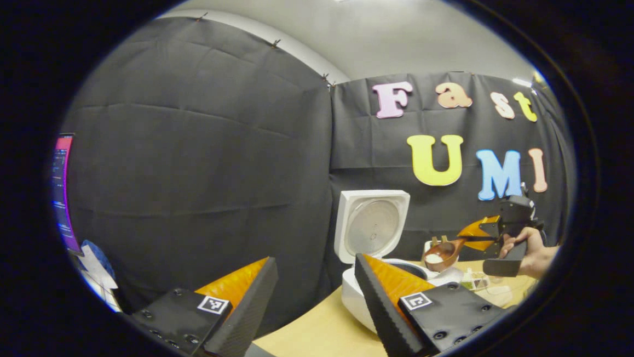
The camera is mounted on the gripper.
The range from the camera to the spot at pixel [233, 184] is 650 millimetres.
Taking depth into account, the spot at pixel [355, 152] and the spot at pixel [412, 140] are 392 millimetres apart.
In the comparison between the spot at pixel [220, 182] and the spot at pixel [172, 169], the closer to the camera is the spot at pixel [172, 169].
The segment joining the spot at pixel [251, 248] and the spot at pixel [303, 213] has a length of 382 millimetres.
